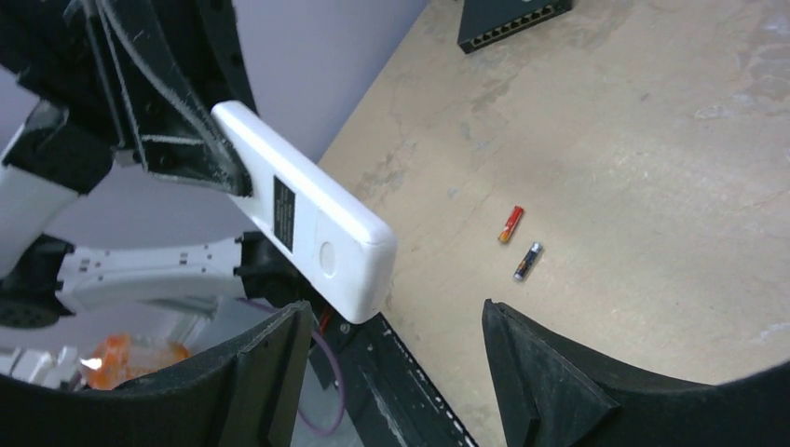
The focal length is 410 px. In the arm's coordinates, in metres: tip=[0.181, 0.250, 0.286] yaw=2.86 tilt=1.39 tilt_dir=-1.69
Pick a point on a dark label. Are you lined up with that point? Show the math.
Dark label: at (283, 195)
Where the gripper would land if lowered vertically: (616, 385)
Gap right in the picture ≈ -0.044 m
Gap up in the picture ≈ 0.053 m
Picture right, in the arm's axes = (cos(yaw), sin(yaw)) = (cos(2.86), sin(2.86)) = (-0.961, 0.278)
Picture up, in the arm's axes = (-sin(yaw), cos(yaw)) = (-0.278, -0.961)
Move = gap right × picture right + gap up × picture up = -0.044 × (-0.961, 0.278) + 0.053 × (-0.278, -0.961) = (0.028, -0.063) m
New position = tip + move = (0.181, 0.250) + (0.028, -0.063) = (0.209, 0.187) m
Distance to move = √(0.028² + (-0.063)²) = 0.069 m
Lined up (within 0.02 m)? 0.069 ≥ 0.02, so no
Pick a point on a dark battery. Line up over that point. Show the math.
Dark battery: at (533, 253)
Where the gripper would land if lowered vertically: (616, 385)
Gap right in the picture ≈ -0.046 m
Gap up in the picture ≈ 0.131 m
Picture right, in the arm's axes = (cos(yaw), sin(yaw)) = (cos(2.86), sin(2.86)) = (-0.961, 0.278)
Picture up, in the arm's axes = (-sin(yaw), cos(yaw)) = (-0.278, -0.961)
Move = gap right × picture right + gap up × picture up = -0.046 × (-0.961, 0.278) + 0.131 × (-0.278, -0.961) = (0.008, -0.139) m
New position = tip + move = (0.181, 0.250) + (0.008, -0.139) = (0.189, 0.111) m
Distance to move = √(0.008² + (-0.139)²) = 0.139 m
Lined up already (within 0.02 m)? 0.139 ≥ 0.02, so no
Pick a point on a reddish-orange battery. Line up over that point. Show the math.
Reddish-orange battery: at (517, 213)
Where the gripper would land if lowered vertically: (616, 385)
Gap right in the picture ≈ -0.055 m
Gap up in the picture ≈ 0.182 m
Picture right, in the arm's axes = (cos(yaw), sin(yaw)) = (cos(2.86), sin(2.86)) = (-0.961, 0.278)
Picture up, in the arm's axes = (-sin(yaw), cos(yaw)) = (-0.278, -0.961)
Move = gap right × picture right + gap up × picture up = -0.055 × (-0.961, 0.278) + 0.182 × (-0.278, -0.961) = (0.002, -0.190) m
New position = tip + move = (0.181, 0.250) + (0.002, -0.190) = (0.183, 0.060) m
Distance to move = √(0.002² + (-0.190)²) = 0.190 m
Lined up already (within 0.02 m)? 0.190 ≥ 0.02, so no
